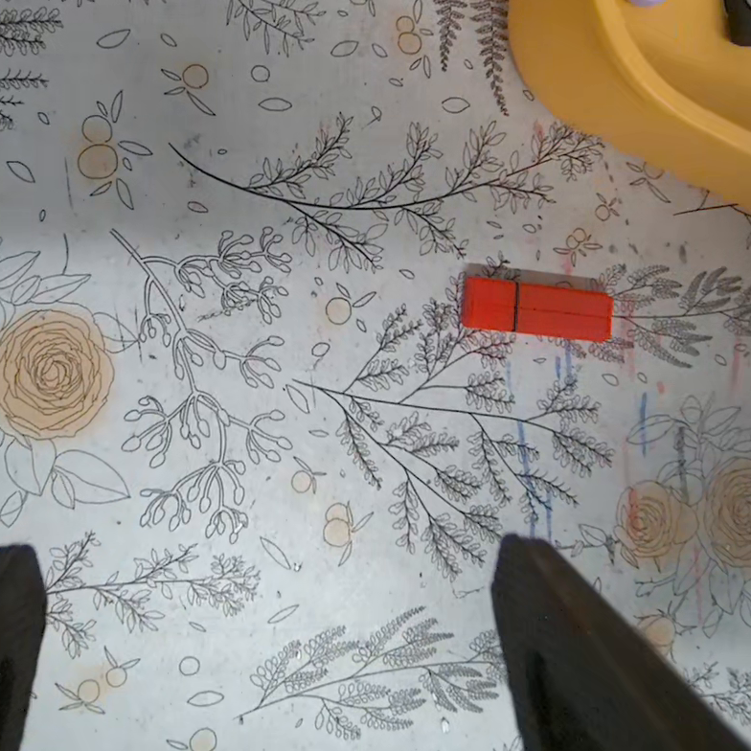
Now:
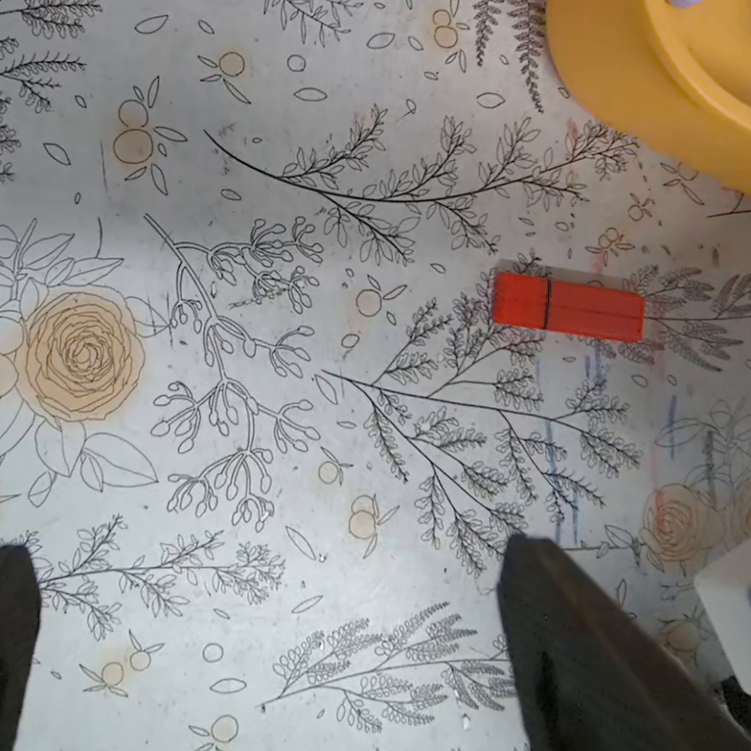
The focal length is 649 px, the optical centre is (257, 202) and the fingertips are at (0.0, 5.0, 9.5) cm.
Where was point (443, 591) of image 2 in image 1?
[420, 595]
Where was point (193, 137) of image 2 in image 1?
[157, 150]
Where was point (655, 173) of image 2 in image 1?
[621, 173]
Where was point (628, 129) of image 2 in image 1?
[593, 130]
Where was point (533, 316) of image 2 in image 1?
[503, 319]
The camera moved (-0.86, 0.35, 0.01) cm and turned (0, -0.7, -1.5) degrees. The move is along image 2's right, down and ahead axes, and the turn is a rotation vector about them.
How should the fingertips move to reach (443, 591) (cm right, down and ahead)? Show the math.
Match in image 1: (420, 595)
Lens distortion: small
Corrected for the turn = (420, 595) rotated by (0, 0.7, 1.5) degrees = (418, 600)
Shift in x = 418 − 443 = -25 px
Pixels from centre = 418 − 257 = 161 px
Depth = (focal length × move right − pixels from centre × move ahead) ÷ shift = (649 × (-0.86) − 161 × 0.01) ÷ (-25) = (-558.14 − 1.61) ÷ (-25) = -559.75 ÷ (-25) = 22.4 cm
Right of the camera ≈ 6.4 cm
Down from the camera ≈ 12.6 cm
From the fingertips = (right, down, depth) − fingertips = (6.4, 12.6, 22.4) − (0.0, 5.0, 9.5) = (6.4, 7.6, 12.9) cm
Between the fingers? no
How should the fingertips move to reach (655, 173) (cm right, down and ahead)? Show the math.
Match in image 1: (621, 173)
Lens distortion: small
Corrected for the turn = (621, 173) rotated by (0, 0.7, 1.5) degrees = (632, 183)
Shift in x = 632 − 655 = -23 px
Pixels from centre = 632 − 257 = 375 px
Depth = (focal length × move right − pixels from centre × move ahead) ÷ shift = (649 × (-0.86) − 375 × 0.01) ÷ (-23) = (-558.14 − 3.75) ÷ (-23) = -561.89 ÷ (-23) = 24.4 cm
Right of the camera = (x − centre x) × depth ÷ focal length = (655 − 257) × 24.4 ÷ 649 = 15.0 cm
Down from the camera = (y − centre y) × depth ÷ focal length = (173 − 202) × 24.4 ÷ 649 = -1.1 cm
From the fingertips = (right, down, depth) − fingertips = (15.0, -1.1, 24.4) − (0.0, 5.0, 9.5) = (15.0, -6.1, 14.9) cm
Between the fingers? no
